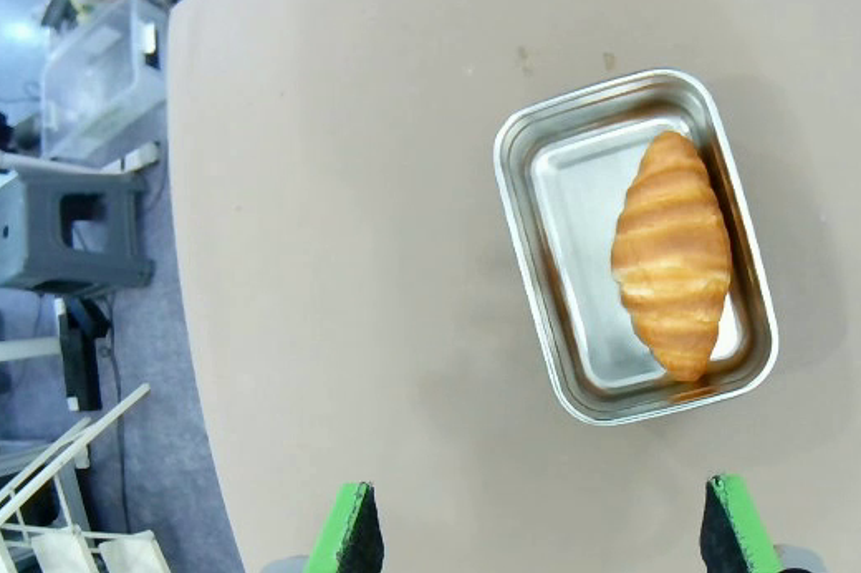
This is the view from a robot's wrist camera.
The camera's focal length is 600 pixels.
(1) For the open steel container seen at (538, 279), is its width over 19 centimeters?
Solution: No
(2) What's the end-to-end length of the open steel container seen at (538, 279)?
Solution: Approximately 19.1 centimeters
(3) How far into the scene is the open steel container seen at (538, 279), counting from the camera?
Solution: Approximately 34.5 centimeters
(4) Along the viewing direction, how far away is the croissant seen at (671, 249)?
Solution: Approximately 32.3 centimeters
